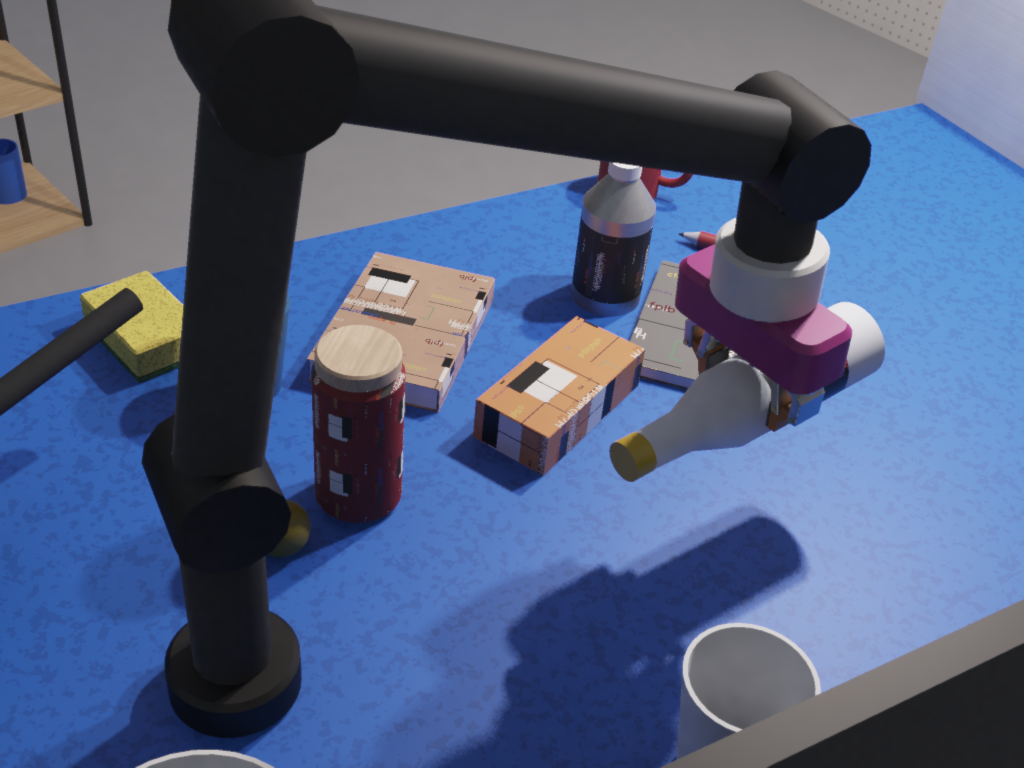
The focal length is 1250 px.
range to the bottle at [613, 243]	114.0 cm
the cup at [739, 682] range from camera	80.8 cm
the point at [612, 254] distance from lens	114.8 cm
